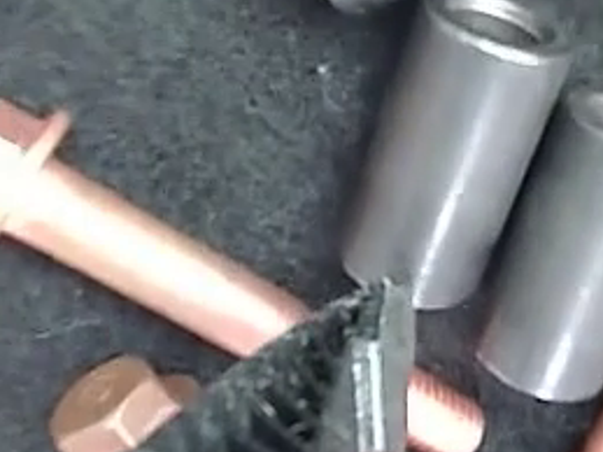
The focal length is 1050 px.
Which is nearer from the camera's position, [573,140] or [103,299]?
[573,140]

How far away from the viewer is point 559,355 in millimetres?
129

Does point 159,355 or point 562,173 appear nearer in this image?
point 562,173

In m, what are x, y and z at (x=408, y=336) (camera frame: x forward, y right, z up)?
(0.126, 0.013, -0.013)

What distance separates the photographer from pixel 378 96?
0.440ft

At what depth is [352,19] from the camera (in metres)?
0.130

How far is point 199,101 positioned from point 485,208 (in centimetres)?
4.0

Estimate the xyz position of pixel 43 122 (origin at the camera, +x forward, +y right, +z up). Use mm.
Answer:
(136, -31, 13)

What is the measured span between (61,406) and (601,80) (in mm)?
86

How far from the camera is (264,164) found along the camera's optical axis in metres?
0.141

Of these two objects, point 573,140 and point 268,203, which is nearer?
point 573,140

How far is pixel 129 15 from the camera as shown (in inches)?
5.29

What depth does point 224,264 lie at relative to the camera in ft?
0.459

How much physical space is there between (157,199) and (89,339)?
0.99 inches

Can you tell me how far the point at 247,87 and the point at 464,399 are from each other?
5.2 centimetres

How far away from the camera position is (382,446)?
124mm

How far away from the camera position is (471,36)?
11.4 centimetres

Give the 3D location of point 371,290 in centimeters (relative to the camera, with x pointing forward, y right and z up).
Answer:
(12.6, 0.8, -0.8)

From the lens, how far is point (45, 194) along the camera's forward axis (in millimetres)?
132

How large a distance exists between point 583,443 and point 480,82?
61 mm

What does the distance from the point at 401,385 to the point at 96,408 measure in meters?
0.045
